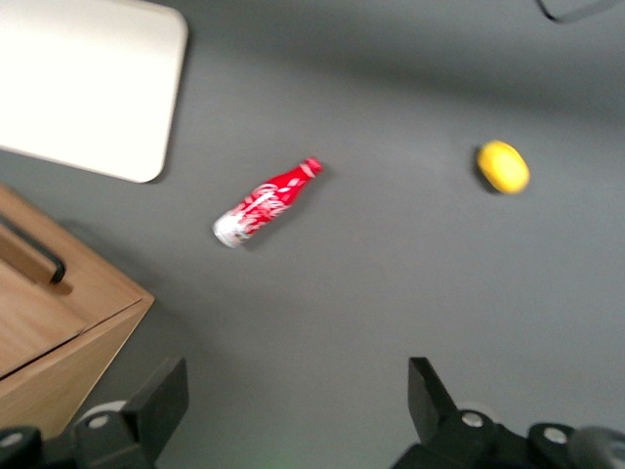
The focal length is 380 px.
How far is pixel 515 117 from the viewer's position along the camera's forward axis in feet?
1.890

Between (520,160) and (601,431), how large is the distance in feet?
1.769

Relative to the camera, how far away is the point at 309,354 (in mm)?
656

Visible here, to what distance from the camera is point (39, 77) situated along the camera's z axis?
60.2 centimetres

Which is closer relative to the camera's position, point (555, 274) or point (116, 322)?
point (116, 322)

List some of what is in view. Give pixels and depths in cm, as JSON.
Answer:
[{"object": "black handle", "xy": [58, 265], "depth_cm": 52.0}, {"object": "cabinet", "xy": [59, 313], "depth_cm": 47.4}]

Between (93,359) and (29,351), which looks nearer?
(29,351)

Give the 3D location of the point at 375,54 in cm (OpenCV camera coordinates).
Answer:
(8.9, -27.6, 57.2)

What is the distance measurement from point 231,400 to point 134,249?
0.319m

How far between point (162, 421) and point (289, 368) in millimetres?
572

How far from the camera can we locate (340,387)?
66.4 centimetres

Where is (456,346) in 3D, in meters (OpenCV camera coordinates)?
(0.238, 0.190, 0.641)

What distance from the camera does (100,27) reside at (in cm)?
58.6

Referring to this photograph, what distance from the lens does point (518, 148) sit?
58.3 centimetres

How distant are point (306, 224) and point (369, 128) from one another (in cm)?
18.2

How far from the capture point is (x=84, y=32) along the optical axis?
1.929ft

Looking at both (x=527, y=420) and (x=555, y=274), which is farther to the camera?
(x=527, y=420)

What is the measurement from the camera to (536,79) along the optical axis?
566mm
